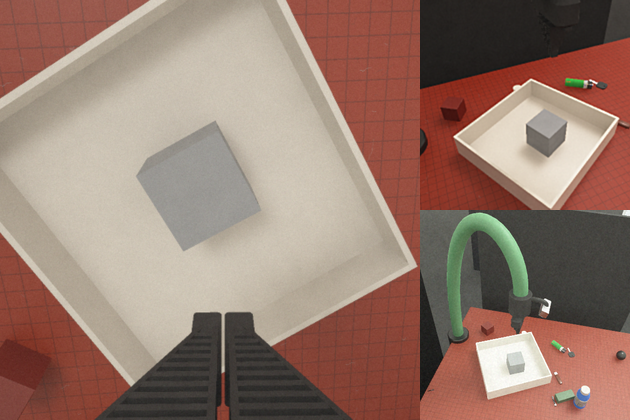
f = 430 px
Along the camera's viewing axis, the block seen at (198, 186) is 27.1 centimeters out.
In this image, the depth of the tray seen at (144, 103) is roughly 31.1 centimeters.
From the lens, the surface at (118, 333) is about 34.6 centimeters away.
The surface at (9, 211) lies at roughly 30.3 centimeters from the camera.
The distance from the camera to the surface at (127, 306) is 36.1 centimeters.
